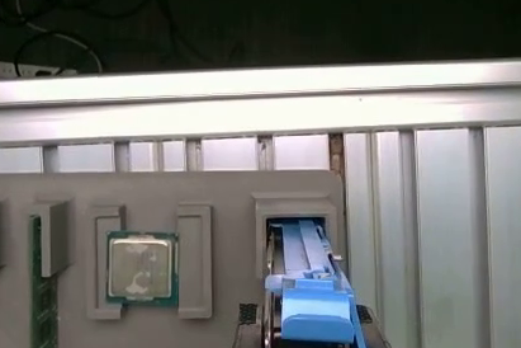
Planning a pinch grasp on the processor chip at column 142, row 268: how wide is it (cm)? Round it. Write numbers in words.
four centimetres
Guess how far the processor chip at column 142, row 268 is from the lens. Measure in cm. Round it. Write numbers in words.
twenty-six centimetres
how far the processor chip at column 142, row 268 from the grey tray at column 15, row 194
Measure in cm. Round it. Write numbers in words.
eight centimetres
